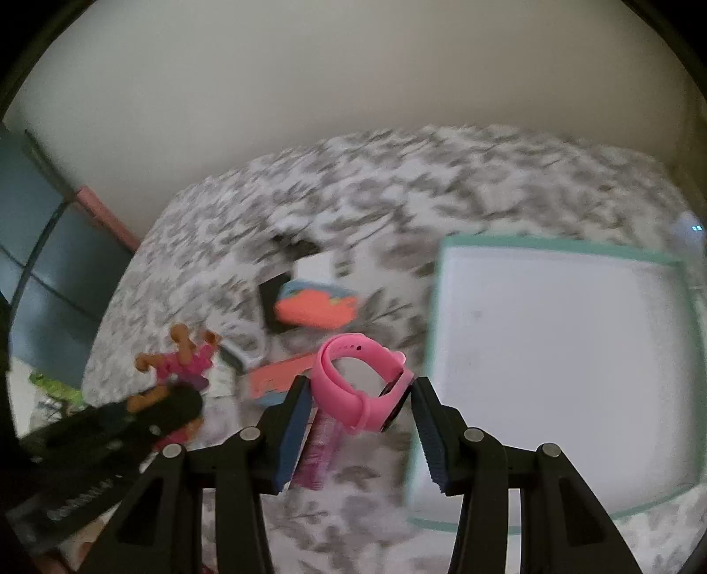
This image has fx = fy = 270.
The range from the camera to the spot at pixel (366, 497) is 177mm.
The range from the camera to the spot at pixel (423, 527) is 150mm.
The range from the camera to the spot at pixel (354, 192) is 343mm.
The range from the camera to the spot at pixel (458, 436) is 73mm.
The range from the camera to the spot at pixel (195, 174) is 648mm.
